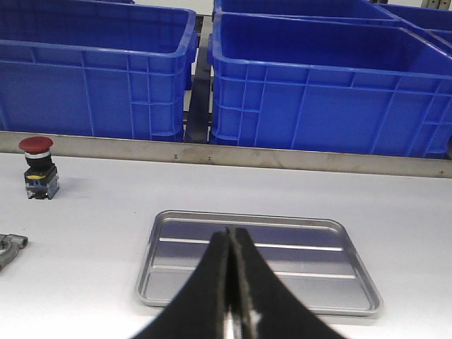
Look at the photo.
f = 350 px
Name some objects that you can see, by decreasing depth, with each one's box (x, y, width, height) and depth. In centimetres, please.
- blue plastic bin: [381, 5, 71, 50], 103.2 cm
- blue plastic bin: [211, 13, 241, 144], 53.0 cm
- blue plastic bin: [0, 0, 197, 141], 51.6 cm
- gray metal tray: [136, 211, 246, 105], 39.6 cm

